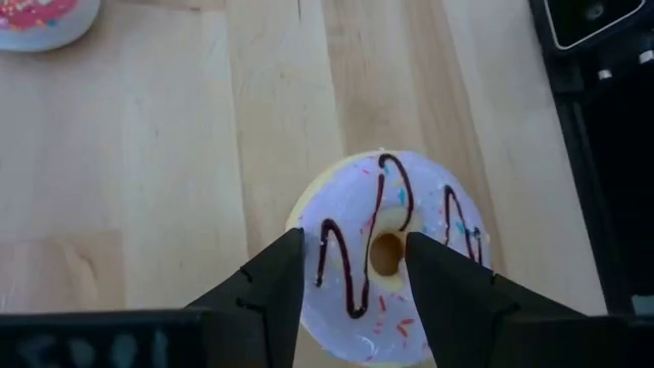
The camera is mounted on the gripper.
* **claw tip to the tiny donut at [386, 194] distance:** 0.8 inches
